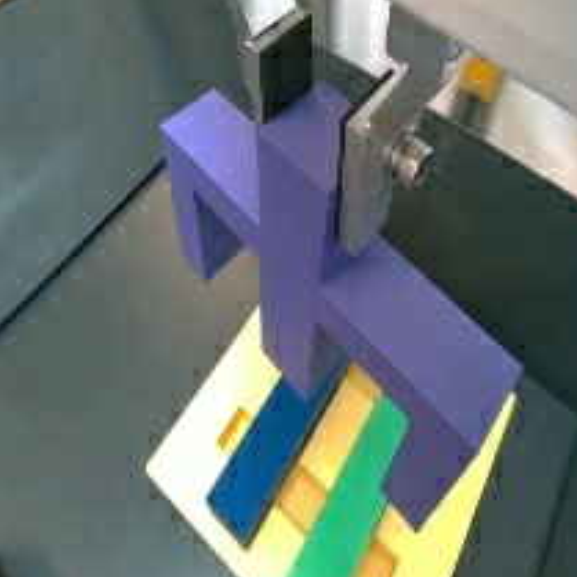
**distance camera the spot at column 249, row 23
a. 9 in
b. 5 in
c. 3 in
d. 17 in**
b

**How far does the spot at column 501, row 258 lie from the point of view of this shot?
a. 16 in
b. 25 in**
a

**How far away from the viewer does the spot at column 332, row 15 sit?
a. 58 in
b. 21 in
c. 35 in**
b

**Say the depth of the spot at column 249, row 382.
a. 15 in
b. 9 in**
a

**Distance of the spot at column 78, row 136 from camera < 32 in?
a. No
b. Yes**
b

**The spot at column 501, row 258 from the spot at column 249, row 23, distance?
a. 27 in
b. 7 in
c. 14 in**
c

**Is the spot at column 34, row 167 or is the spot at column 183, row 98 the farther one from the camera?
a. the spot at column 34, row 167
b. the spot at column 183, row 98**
b

